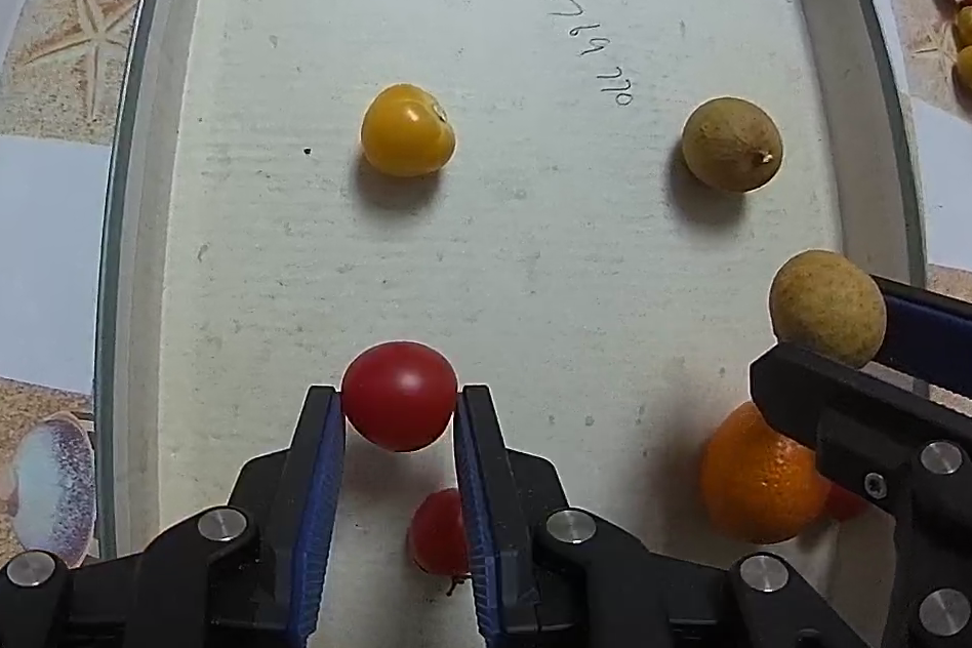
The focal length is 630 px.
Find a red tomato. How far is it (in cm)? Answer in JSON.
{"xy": [397, 386], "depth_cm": 11.5}
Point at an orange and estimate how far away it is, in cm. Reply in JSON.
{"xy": [762, 488], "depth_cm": 12.5}
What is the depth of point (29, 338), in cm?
14.8
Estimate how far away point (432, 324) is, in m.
0.156
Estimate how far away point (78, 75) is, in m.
0.161
